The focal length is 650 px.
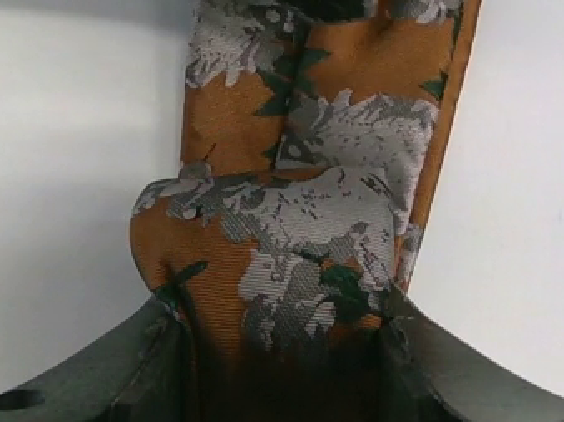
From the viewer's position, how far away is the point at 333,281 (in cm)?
10.8

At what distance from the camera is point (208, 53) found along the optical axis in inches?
5.33

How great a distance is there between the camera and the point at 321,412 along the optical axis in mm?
111

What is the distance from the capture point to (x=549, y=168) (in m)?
0.147

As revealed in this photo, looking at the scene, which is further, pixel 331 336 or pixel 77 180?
pixel 77 180

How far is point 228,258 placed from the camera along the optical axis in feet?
0.360

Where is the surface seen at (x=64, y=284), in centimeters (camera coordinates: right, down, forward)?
(-5.2, 1.8, 15.3)

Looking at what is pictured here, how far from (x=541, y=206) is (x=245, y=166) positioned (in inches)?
2.77

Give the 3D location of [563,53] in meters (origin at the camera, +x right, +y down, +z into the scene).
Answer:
(0.065, -0.036, 0.144)

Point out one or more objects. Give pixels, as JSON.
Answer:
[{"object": "rust-brown tie", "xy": [301, 155]}]

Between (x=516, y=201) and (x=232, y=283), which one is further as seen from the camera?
(x=516, y=201)

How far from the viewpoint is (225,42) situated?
0.135 metres

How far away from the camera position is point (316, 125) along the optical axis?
0.430 feet

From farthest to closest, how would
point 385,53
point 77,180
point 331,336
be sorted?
point 77,180, point 385,53, point 331,336

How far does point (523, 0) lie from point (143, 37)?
0.087m

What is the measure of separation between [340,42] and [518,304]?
0.076 metres

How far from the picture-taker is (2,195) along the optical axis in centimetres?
15.1
